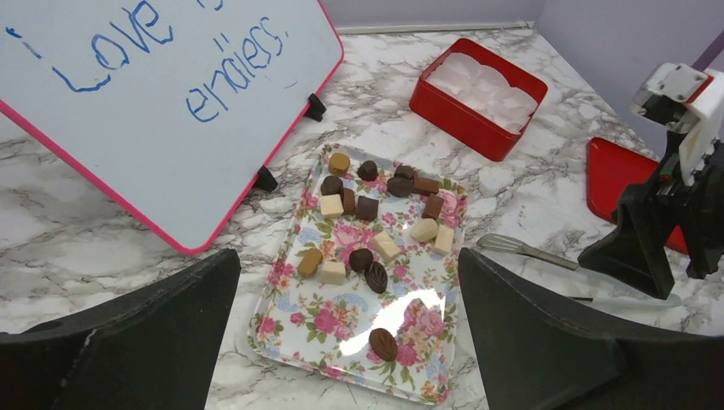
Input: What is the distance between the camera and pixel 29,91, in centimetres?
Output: 27.6
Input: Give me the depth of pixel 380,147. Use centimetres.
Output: 55.5
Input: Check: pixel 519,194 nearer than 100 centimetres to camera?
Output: Yes.
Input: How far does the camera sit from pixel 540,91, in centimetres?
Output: 65.5
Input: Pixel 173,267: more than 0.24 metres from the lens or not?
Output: Yes.
